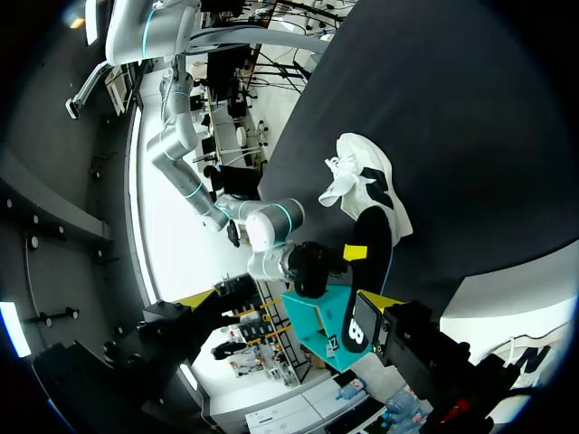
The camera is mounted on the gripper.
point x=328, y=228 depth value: 66 centimeters
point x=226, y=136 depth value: 376 centimeters
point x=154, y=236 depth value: 284 centimeters
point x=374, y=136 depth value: 38 centimeters
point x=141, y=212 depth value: 284 centimeters
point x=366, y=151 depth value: 37 centimeters
